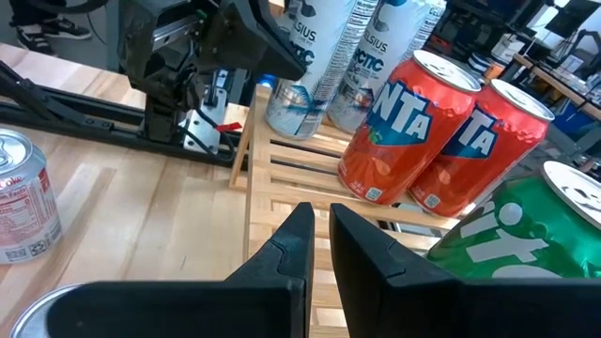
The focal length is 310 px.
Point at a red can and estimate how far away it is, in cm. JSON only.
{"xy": [423, 108], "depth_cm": 20.5}
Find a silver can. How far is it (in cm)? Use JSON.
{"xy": [30, 222], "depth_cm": 26.3}
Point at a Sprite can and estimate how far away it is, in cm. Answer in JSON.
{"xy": [529, 236], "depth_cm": 13.1}
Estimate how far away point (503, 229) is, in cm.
14.1
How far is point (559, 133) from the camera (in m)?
2.663
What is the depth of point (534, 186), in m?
0.138
